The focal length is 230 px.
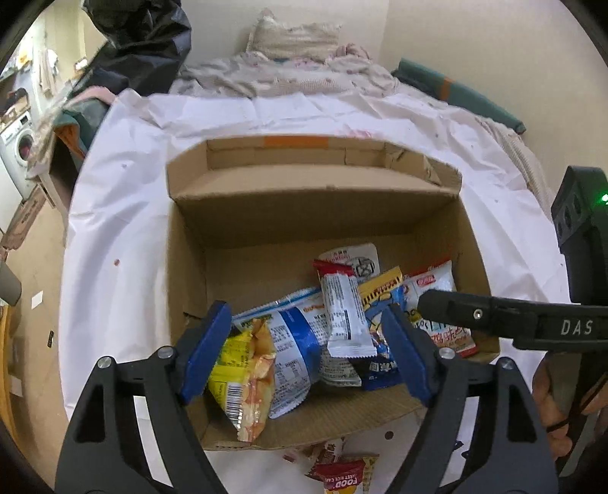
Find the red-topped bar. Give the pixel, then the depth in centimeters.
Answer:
(342, 307), 20.0 centimeters

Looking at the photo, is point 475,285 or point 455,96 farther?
point 455,96

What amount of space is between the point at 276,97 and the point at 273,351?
776 mm

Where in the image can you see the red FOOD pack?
(342, 478)

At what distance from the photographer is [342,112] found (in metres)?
0.638

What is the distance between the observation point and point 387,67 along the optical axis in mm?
1296

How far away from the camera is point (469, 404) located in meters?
0.186

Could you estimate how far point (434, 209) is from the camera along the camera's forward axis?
0.796 ft

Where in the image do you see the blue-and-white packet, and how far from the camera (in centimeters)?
(292, 342), 18.0 centimeters

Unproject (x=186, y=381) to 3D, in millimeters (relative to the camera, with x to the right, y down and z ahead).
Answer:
(-40, 46, 61)

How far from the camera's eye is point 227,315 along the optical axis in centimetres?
10.7

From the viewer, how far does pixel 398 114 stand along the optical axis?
626mm

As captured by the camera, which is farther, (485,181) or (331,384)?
(485,181)

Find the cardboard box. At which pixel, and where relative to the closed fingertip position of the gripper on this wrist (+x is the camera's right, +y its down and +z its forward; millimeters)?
[182, 273], offset (-94, -12, 32)

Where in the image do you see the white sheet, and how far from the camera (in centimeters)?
[114, 228], 26.5 centimeters

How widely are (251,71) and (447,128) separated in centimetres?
86.9

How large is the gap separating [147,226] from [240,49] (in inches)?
54.11

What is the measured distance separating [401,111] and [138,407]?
0.904m

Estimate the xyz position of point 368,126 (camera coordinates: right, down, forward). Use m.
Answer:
(0.174, -0.320, 0.568)

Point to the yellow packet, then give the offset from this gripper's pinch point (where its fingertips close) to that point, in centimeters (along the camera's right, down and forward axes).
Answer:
(239, 369), offset (-4.6, 5.4, 1.4)

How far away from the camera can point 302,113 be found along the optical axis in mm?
613

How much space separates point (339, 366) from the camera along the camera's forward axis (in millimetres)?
186

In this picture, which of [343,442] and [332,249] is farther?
[332,249]
